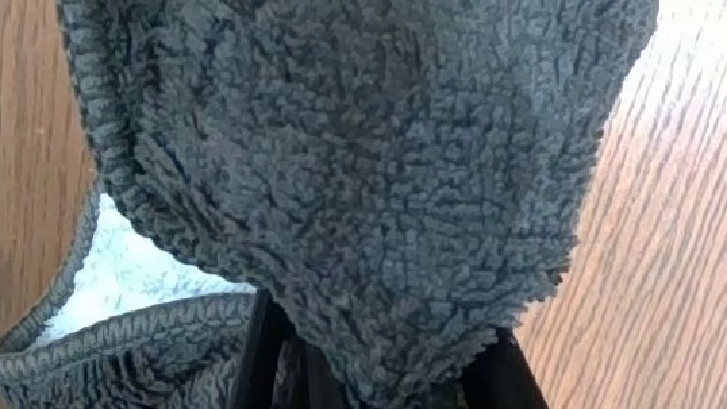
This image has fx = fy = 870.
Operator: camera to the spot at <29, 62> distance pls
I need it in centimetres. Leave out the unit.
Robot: 43.9
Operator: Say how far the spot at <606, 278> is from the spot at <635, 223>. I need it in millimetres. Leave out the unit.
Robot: 35
